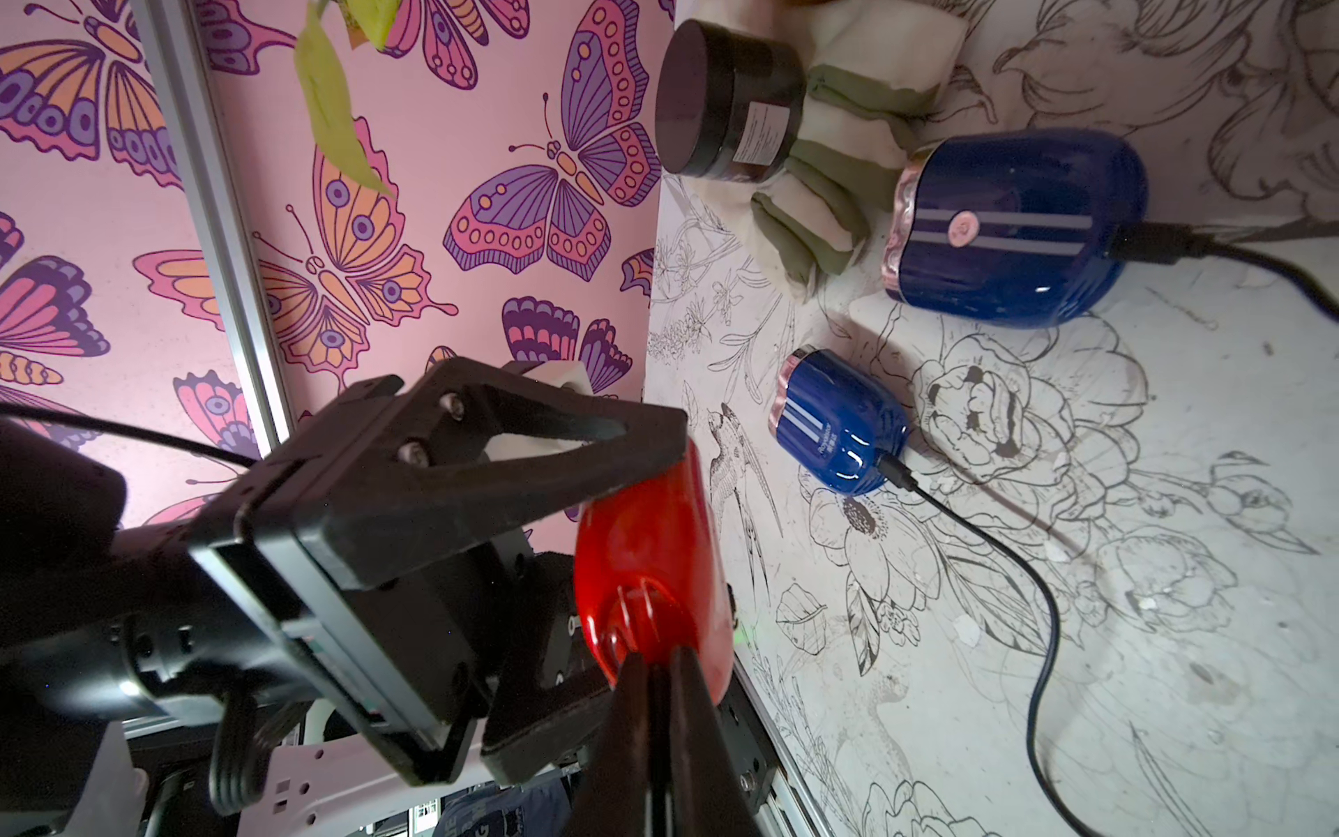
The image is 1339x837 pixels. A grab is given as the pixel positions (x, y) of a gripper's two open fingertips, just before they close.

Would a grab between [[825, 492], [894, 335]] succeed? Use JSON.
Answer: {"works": true}

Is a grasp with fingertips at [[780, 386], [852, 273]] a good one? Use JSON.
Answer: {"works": false, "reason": "slips"}

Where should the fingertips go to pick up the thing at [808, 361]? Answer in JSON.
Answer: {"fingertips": [[845, 499], [901, 359]]}

